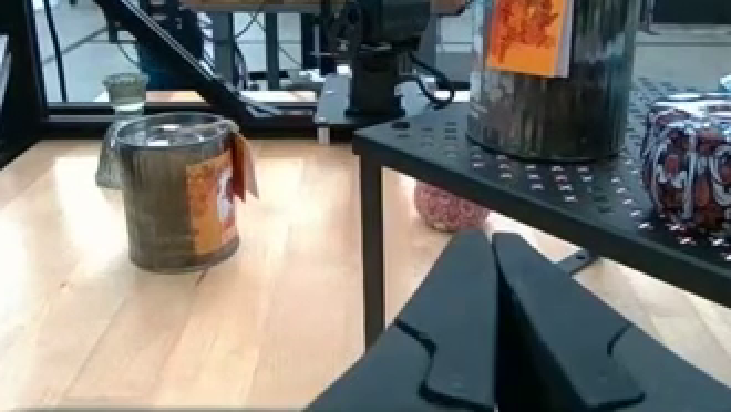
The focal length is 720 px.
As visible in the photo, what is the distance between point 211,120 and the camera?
1.729ft

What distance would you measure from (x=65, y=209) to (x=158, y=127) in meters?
0.15

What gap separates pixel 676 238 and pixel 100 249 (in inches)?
16.58

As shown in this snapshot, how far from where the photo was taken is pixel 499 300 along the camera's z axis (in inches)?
3.30

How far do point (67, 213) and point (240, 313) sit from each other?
0.22m

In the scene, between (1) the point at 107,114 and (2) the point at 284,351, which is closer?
(2) the point at 284,351

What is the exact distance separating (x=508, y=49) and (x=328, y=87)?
0.54 metres

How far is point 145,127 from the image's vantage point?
1.698 ft

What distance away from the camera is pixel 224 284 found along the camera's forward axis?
494 mm

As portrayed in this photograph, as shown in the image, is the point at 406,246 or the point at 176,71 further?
the point at 176,71

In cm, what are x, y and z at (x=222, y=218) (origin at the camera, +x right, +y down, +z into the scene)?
(-10.0, 0.8, 52.3)

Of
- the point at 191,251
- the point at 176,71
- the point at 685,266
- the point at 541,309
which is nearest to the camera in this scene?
the point at 541,309

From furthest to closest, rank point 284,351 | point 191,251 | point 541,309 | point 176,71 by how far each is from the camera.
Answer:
point 176,71 > point 191,251 > point 284,351 > point 541,309

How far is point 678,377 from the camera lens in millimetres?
63

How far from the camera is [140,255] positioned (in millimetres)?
521

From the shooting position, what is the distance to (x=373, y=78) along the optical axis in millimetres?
729

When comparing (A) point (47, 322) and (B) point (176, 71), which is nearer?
(A) point (47, 322)

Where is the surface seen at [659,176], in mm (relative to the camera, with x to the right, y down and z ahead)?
(114, -11, 270)

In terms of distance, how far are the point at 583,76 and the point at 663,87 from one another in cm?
14.4

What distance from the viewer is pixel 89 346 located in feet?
1.43

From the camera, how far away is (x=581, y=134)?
0.32 metres

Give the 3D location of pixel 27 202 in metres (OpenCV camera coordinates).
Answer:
(-0.279, -0.004, 0.624)

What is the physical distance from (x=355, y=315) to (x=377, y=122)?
32.5cm
